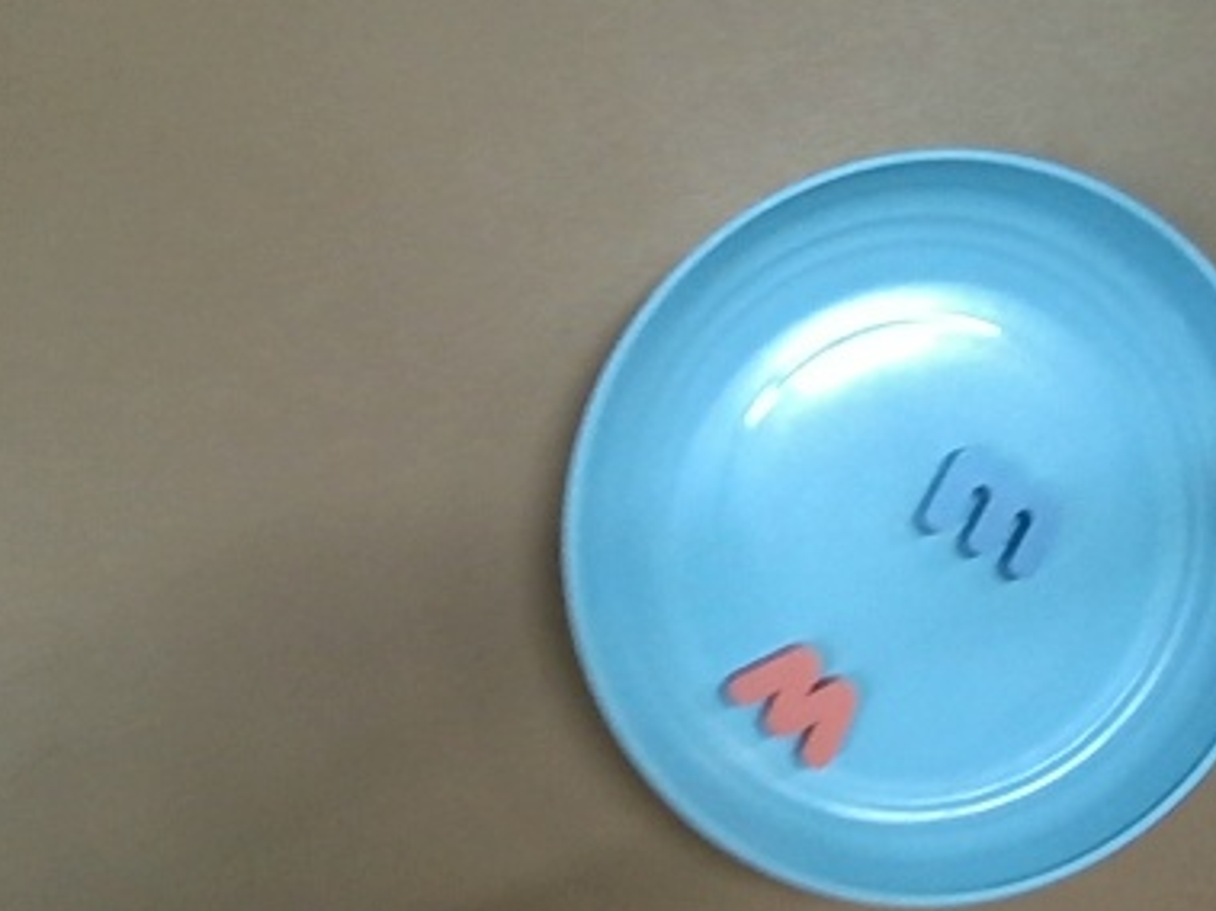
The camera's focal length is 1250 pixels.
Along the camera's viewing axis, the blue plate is 33.7cm out.
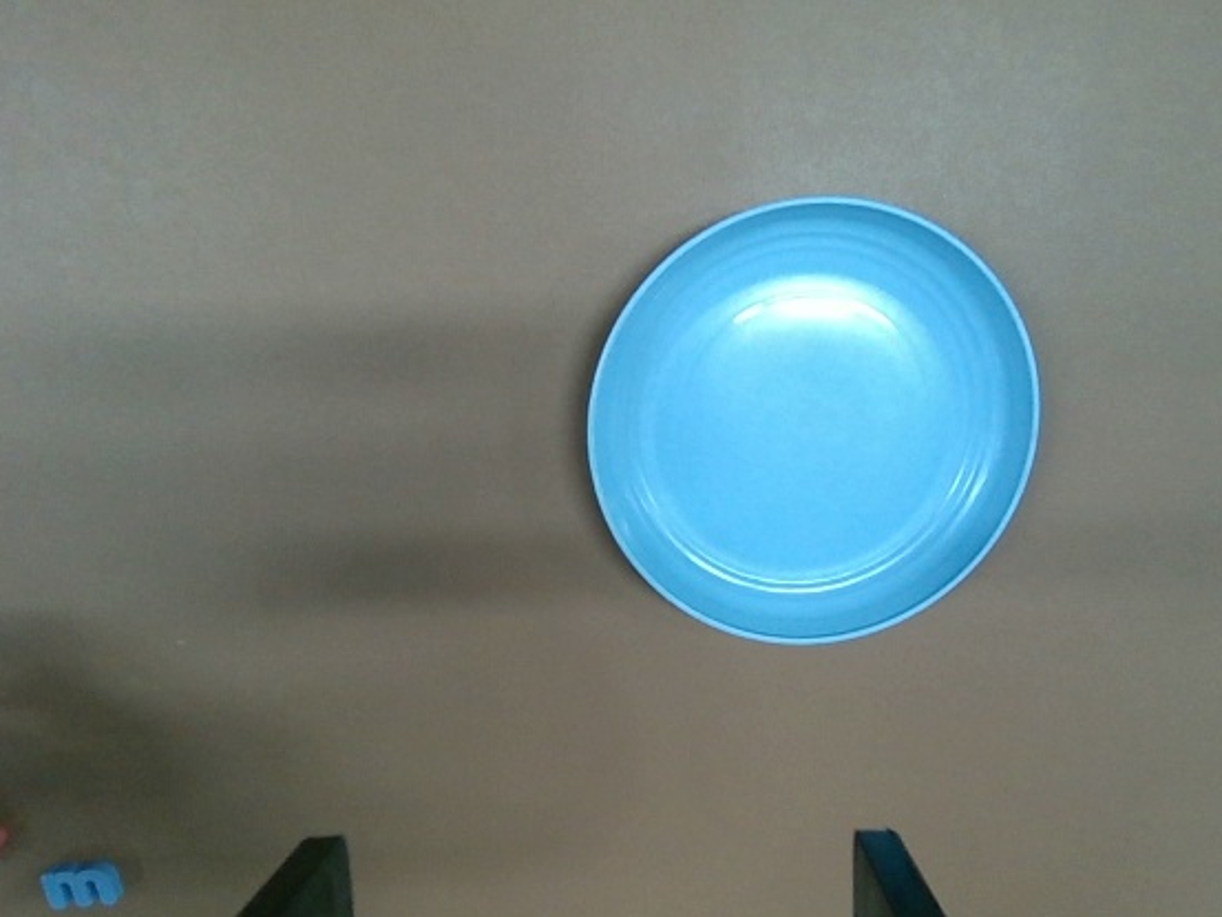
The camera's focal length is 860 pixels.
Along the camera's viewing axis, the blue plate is 38.7cm out.
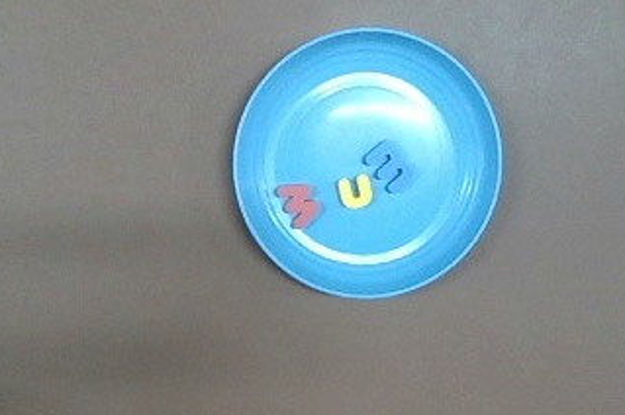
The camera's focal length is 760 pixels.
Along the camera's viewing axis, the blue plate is 57.1cm out.
